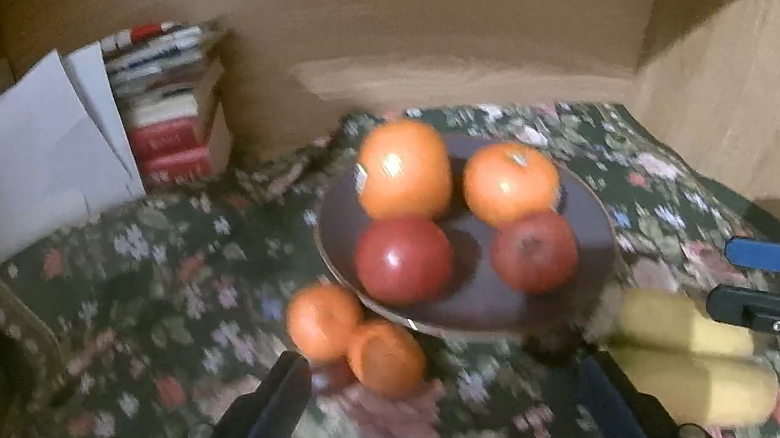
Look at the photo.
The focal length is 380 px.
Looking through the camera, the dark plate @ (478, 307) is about 20.0 centimetres away.
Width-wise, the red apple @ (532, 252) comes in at 4.6 centimetres.
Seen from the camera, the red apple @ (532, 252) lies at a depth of 18.7 centimetres.
